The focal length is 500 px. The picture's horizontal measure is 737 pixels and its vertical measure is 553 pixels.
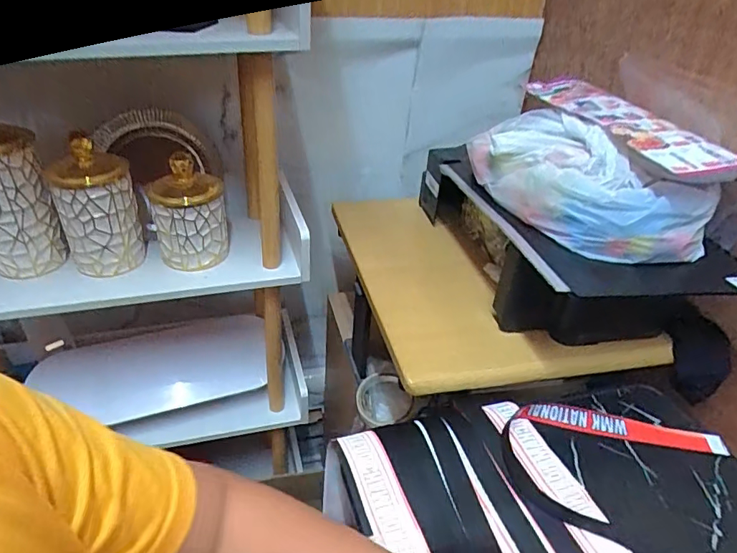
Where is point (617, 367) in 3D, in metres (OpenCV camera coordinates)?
(0.296, 0.108, 0.622)

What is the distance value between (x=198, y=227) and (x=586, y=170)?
509 millimetres

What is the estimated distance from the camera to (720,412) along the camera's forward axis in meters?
0.672

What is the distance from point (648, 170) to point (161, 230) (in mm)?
628

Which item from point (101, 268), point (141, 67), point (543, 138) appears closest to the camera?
point (543, 138)

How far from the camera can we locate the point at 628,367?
629 mm

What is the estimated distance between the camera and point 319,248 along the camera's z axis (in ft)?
3.879

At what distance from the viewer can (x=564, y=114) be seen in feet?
2.140

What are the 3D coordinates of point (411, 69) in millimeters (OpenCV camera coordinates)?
(80, -398, 967)

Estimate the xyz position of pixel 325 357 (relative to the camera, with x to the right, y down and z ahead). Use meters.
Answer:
(-0.104, 0.191, 1.176)

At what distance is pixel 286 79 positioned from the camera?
1016 millimetres

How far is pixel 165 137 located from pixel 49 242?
12.34 inches

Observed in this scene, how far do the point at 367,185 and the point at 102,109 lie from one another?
0.577 meters

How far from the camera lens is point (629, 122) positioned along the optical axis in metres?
0.609

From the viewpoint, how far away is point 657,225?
0.536m

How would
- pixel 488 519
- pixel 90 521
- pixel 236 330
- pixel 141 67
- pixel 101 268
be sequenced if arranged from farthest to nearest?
pixel 236 330 > pixel 141 67 > pixel 101 268 > pixel 488 519 > pixel 90 521

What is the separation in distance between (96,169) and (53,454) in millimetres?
568

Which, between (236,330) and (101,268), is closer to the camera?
(101,268)

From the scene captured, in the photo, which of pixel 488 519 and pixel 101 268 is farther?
pixel 101 268

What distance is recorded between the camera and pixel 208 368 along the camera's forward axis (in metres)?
1.005

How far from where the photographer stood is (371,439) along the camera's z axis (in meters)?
0.532

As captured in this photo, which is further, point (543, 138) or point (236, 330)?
point (236, 330)

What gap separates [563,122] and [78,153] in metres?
0.654
